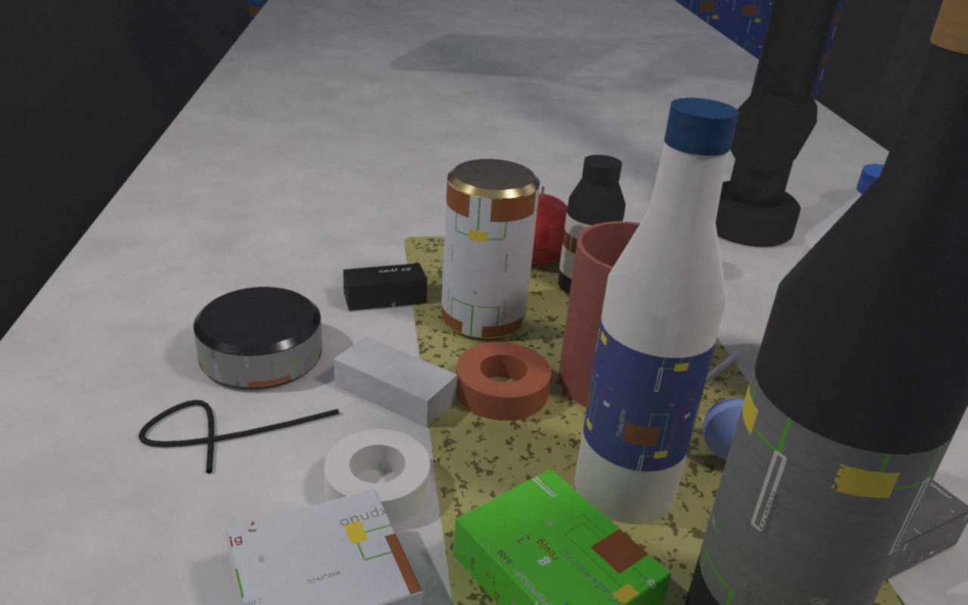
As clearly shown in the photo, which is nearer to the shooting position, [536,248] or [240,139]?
[536,248]

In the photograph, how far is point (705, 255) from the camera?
377mm

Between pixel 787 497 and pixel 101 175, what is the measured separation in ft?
3.425

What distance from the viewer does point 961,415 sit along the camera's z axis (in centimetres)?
28.9

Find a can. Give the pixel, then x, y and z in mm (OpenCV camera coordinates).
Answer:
[488, 247], at (3, -38, 557)

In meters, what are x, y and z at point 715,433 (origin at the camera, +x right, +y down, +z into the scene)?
(0.141, 0.080, 0.486)

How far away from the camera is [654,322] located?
38.4 cm

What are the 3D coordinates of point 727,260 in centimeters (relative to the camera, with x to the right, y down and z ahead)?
(22.7, -3.9, 74.3)

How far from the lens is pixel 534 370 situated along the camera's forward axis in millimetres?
539

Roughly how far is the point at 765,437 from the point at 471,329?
12.08 inches

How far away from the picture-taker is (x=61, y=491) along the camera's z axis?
0.445 metres

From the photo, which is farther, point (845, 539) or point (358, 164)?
point (358, 164)

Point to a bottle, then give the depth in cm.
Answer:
[659,327], 38.4 cm

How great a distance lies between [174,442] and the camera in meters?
0.480

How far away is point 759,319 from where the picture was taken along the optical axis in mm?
655

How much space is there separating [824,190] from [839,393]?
27.63 inches

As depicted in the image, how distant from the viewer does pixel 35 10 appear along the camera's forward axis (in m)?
0.893

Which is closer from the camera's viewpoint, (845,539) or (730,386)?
(845,539)

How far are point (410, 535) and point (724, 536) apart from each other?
0.170 metres
